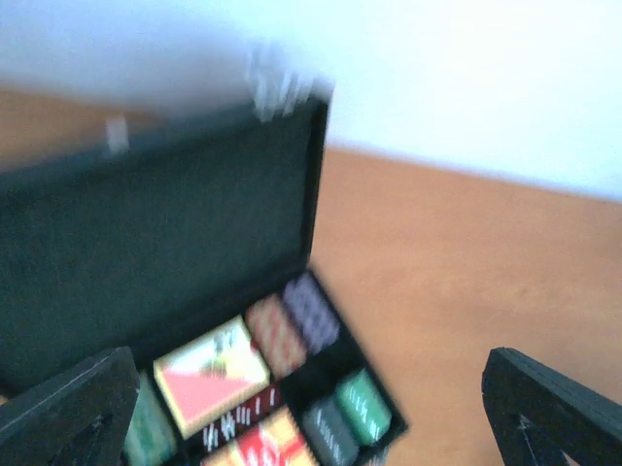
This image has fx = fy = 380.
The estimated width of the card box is 0.095 meters.
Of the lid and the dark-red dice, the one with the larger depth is the dark-red dice.
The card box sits 0.358 meters from the camera.
